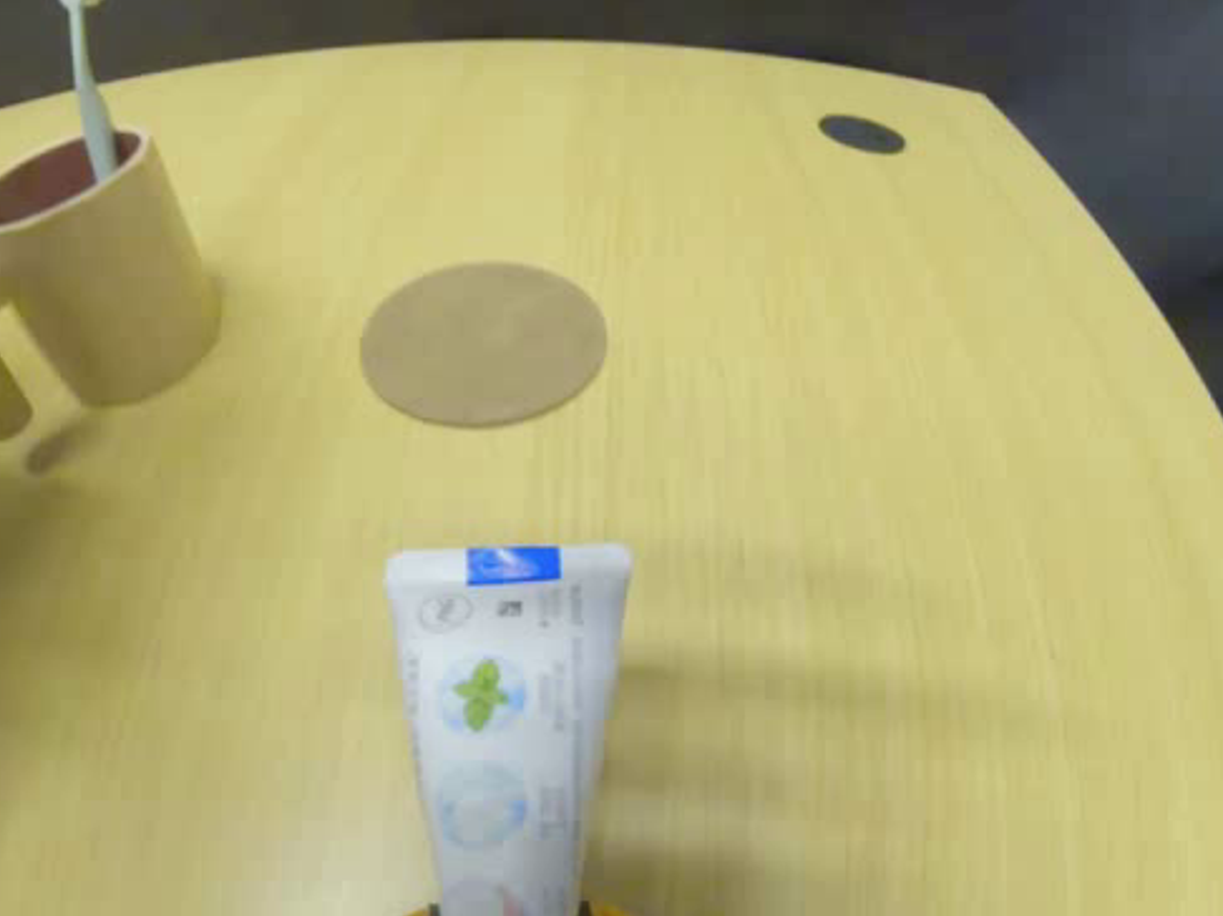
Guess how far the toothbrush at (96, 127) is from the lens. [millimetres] About 229 mm
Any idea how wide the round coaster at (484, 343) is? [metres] About 0.096 m
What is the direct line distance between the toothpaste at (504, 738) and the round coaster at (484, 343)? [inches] About 8.8 in
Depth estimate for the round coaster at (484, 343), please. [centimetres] About 30.3 cm
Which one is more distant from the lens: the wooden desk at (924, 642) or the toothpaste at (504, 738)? The wooden desk
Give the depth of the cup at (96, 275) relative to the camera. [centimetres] About 24.2 cm
